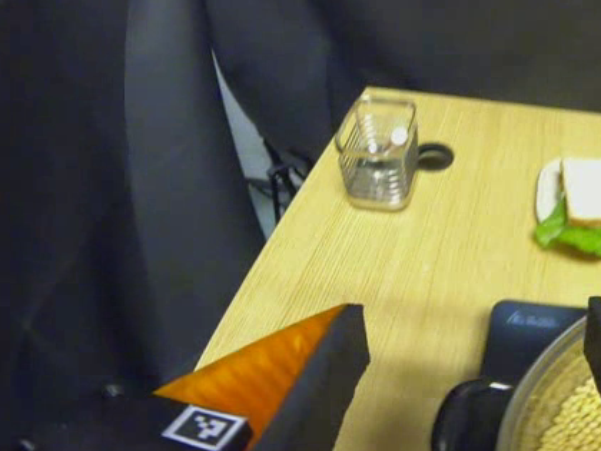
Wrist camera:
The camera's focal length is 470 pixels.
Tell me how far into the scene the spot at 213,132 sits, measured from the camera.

I'd estimate 77.1 centimetres.

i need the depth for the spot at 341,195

Roughly 47.1 centimetres.

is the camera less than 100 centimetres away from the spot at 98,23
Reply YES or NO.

YES

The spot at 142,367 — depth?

Estimated at 78.5 centimetres.

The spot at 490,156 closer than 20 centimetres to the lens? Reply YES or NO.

NO

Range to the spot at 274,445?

The depth is 8.8 centimetres.

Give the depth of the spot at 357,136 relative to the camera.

I'd estimate 40.2 centimetres.

